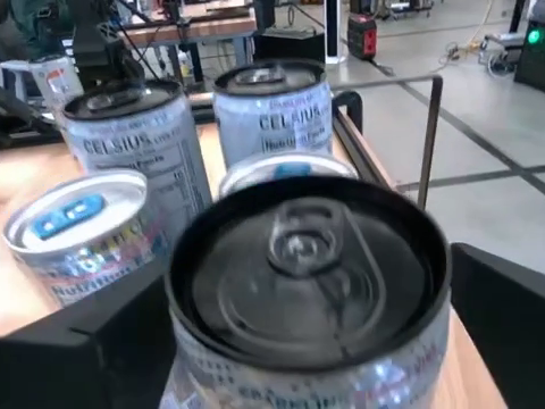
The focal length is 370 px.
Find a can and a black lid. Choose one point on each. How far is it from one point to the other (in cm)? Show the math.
Can: at (274, 111), depth ~ 15.6 cm
Black lid: at (122, 98), depth ~ 17.2 cm
Offset across the image ~ 7.2 cm
Depth offset = 17.2 - 15.6 = 1.6 cm
Straight-line distance = sqrt(offset across the image**2 + depth offset**2) = sqrt(7.2**2 + 1.6**2) = 7.4 cm
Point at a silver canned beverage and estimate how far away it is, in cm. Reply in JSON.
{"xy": [266, 166], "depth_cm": 14.6}
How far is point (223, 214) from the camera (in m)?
0.11
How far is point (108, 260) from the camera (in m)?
0.12
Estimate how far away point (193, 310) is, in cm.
9.4
